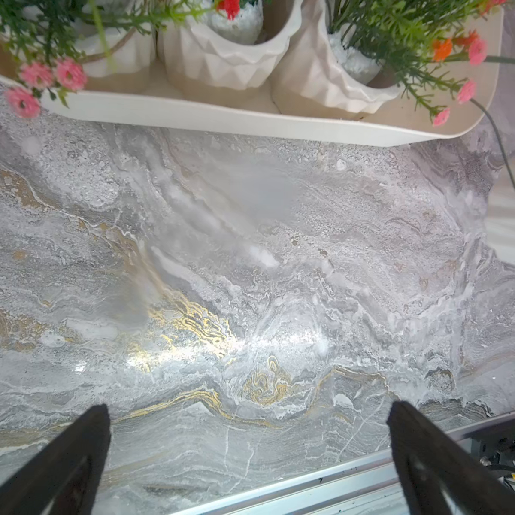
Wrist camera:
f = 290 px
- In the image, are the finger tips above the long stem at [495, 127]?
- No.
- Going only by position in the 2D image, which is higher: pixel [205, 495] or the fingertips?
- The fingertips.
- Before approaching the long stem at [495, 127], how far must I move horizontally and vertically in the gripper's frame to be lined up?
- Right: 28.6 cm, then up: 5.8 cm.
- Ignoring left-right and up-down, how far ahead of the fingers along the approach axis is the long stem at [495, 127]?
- 29.9 cm.
